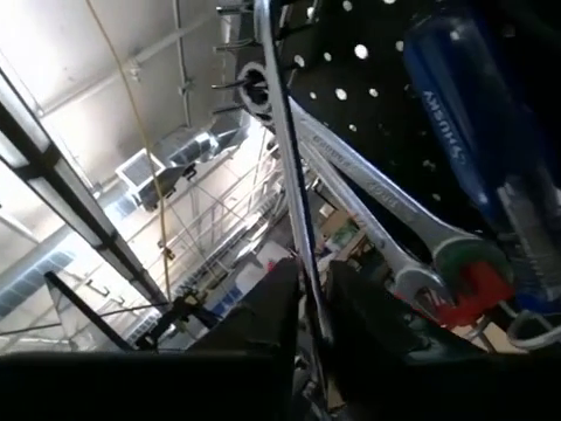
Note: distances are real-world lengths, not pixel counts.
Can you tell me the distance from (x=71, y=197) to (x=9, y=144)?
561 millimetres

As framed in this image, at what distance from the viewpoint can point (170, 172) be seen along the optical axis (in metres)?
3.597

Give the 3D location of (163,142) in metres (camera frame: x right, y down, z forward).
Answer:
(-1.155, -0.670, 3.685)

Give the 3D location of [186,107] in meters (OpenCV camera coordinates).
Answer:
(-0.929, -1.017, 3.703)

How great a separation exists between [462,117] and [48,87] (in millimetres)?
2962

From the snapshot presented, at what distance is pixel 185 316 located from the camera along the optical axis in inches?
48.81

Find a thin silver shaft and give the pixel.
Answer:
[289,177]

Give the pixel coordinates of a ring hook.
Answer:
(255,82)

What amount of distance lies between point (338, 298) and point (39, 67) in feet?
9.442

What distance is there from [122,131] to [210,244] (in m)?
2.020

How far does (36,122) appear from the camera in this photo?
161.7cm

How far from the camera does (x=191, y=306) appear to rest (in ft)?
4.141

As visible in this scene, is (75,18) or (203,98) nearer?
(75,18)

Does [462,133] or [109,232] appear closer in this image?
[462,133]

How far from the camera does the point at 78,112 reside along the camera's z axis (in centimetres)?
279.1

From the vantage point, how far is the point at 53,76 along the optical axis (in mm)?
2454

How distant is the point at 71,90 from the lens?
262.9cm

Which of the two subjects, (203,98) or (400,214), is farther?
(203,98)

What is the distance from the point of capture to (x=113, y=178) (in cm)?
351.4
